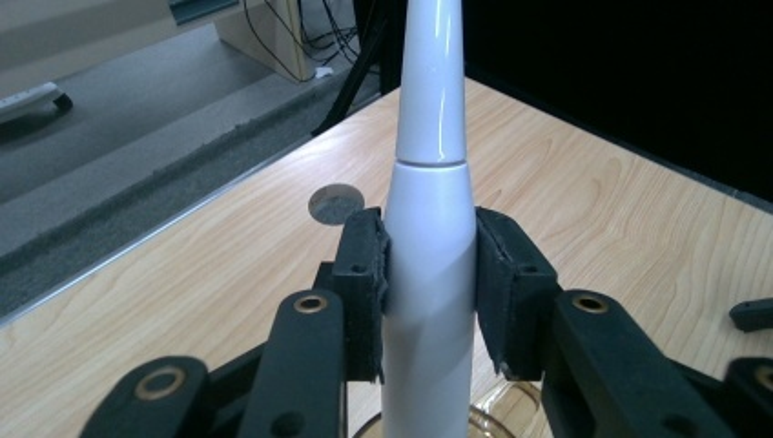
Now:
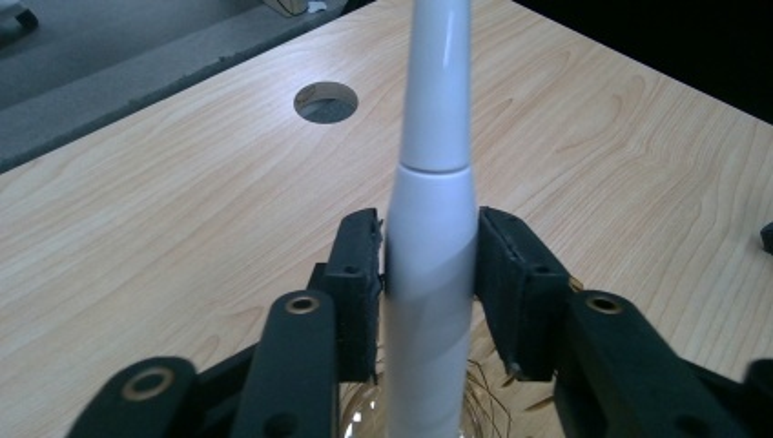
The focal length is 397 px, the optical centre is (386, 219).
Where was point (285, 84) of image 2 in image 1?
[300, 189]
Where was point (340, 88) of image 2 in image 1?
[347, 188]
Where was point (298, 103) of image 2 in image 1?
[311, 204]
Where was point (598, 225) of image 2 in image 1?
hidden
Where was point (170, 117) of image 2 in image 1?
[203, 227]
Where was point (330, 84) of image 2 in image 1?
[339, 186]
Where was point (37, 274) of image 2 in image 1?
[97, 383]
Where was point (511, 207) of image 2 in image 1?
hidden
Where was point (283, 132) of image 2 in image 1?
[300, 236]
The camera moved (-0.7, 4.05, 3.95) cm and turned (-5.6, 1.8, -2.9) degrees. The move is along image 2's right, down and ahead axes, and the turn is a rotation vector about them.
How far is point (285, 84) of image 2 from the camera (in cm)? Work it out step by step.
Match in image 1: (300, 189)
Lens distortion: small
Corrected for the turn = (300, 189) rotated by (5.6, -1.8, 2.9) degrees = (288, 144)
Parallax in y = 144 - 84 = 60 px
Pixels from centre = 144 - 219 = -75 px
Depth = (focal length × move down - pixels from centre × move ahead) / parallax = (397 × 4.05 - (-75) × 3.95) / 60 = (1607.85 - (-296.25)) / 60 = 1904.1 / 60 = 31.7 cm
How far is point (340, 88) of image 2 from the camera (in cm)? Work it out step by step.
Match in image 1: (347, 188)
Lens distortion: small
Corrected for the turn = (347, 188) rotated by (5.6, -1.8, 2.9) degrees = (336, 146)
Parallax in y = 146 - 88 = 58 px
Pixels from centre = 146 - 219 = -73 px
Depth = (focal length × move down - pixels from centre × move ahead) / parallax = (397 × 4.05 - (-73) × 3.95) / 58 = (1607.85 - (-288.35)) / 58 = 1896.2 / 58 = 32.7 cm
